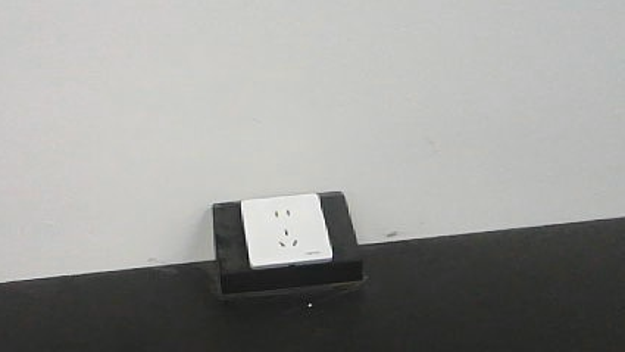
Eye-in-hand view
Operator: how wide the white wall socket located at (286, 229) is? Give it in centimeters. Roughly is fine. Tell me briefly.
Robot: About 9 cm.
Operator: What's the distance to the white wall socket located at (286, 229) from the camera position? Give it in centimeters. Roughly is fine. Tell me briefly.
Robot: Roughly 76 cm from the viewpoint.
